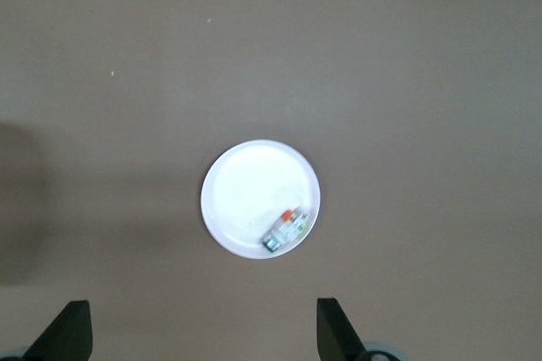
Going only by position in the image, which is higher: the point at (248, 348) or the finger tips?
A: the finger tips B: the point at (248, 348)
A
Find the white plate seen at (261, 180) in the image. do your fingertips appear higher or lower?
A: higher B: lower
B
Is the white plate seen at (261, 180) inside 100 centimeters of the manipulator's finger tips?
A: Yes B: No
A
